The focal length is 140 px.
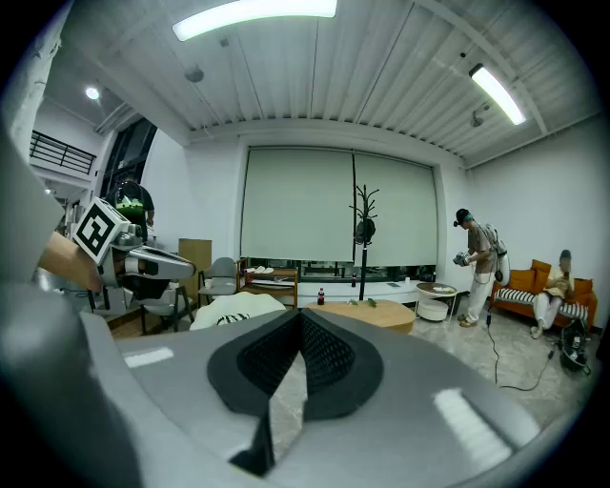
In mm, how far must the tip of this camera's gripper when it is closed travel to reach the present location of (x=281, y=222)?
2034

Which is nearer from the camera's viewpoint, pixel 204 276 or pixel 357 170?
pixel 204 276

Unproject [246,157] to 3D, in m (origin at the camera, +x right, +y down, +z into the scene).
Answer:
(-0.896, -1.277, 2.059)

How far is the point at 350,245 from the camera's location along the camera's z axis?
82.66 inches

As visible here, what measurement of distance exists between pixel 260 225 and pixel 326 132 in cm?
170.6

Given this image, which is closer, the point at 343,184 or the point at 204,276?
the point at 204,276

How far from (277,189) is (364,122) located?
1737 mm

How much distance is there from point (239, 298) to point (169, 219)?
6.071 ft

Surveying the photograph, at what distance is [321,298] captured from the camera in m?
1.256

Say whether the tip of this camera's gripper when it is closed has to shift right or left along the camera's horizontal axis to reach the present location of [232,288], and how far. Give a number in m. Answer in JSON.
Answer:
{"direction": "left", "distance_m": 0.834}

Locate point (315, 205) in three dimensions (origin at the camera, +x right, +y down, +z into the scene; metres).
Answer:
(0.185, -0.477, 2.106)

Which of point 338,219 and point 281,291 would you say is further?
point 338,219

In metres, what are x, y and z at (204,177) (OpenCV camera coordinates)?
(-1.519, -0.927, 1.899)

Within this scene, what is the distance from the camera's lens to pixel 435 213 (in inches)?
83.07

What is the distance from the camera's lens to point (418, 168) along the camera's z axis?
2.129 m

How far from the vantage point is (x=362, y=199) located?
2110mm

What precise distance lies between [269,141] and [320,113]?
2.927ft

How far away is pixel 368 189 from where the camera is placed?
211.1 cm

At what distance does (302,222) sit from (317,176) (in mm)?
750

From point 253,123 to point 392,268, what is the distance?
326.9 centimetres

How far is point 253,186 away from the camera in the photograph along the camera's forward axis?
6.909 ft

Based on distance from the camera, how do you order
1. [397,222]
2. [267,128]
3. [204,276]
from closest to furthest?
[204,276] < [267,128] < [397,222]

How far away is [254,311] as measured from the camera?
4.260 ft

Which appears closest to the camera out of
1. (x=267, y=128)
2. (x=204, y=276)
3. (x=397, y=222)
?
(x=204, y=276)

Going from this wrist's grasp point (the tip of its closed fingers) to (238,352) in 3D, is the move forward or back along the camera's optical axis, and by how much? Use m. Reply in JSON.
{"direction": "back", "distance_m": 0.054}

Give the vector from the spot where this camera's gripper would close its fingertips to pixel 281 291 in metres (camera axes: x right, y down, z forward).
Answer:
(-0.241, 0.586, 1.544)

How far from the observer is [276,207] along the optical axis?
82.77 inches
